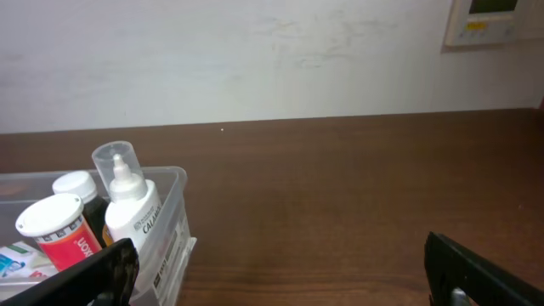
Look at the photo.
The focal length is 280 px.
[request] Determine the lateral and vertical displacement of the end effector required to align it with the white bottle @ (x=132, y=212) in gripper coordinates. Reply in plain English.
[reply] You'd move 0.114 metres to the left and 0.068 metres down.
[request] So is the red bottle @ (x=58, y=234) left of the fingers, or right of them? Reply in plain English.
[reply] left
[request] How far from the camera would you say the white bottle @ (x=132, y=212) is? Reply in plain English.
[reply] Approximately 0.227 metres.
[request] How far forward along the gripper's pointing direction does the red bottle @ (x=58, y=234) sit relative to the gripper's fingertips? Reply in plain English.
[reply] Roughly 0.059 metres ahead of the tips.
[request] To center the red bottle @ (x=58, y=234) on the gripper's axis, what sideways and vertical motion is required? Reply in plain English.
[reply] Aligning the claw with the red bottle @ (x=58, y=234) in the tool frame takes 0.130 metres to the left and 0.045 metres down.
